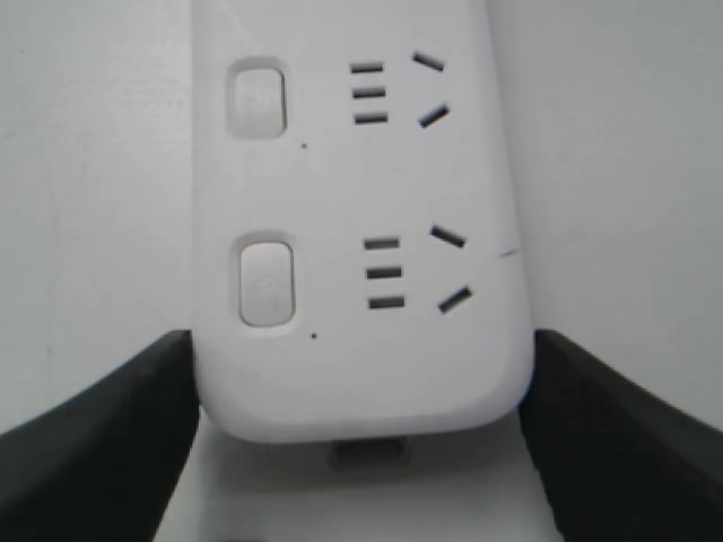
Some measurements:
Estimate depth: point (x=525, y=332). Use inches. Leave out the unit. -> 4
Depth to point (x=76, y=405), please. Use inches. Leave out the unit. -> 3
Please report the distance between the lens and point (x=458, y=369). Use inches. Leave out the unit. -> 4
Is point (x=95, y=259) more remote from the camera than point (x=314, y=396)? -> yes
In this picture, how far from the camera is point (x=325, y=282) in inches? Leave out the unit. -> 4
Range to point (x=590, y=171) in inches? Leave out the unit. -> 6
